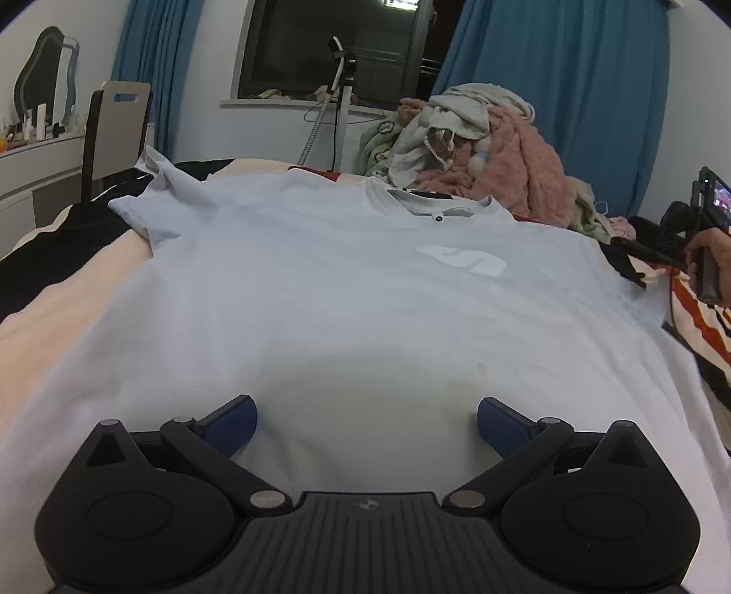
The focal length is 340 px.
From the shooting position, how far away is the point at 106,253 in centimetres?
22.2

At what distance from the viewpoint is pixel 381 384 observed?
16.1 centimetres

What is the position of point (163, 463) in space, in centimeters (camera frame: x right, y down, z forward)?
(-6.0, 4.3, 7.9)

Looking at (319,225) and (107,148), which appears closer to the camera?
(319,225)

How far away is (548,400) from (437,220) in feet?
1.09

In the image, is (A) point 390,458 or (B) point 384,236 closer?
(A) point 390,458

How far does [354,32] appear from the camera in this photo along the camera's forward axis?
1275 millimetres

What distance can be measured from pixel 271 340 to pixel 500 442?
12.3 centimetres

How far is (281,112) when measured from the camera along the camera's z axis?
140.0cm

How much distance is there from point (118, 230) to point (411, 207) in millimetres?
385

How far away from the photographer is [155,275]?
0.665 ft

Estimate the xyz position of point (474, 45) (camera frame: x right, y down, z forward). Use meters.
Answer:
(0.493, -1.279, 1.169)

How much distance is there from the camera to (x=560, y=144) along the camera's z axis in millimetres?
1404

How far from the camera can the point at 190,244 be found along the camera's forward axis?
0.25 metres

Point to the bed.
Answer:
(55,292)

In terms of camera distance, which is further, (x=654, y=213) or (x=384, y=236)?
(x=654, y=213)

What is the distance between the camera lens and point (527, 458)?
73 millimetres

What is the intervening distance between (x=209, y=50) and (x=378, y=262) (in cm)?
180.2
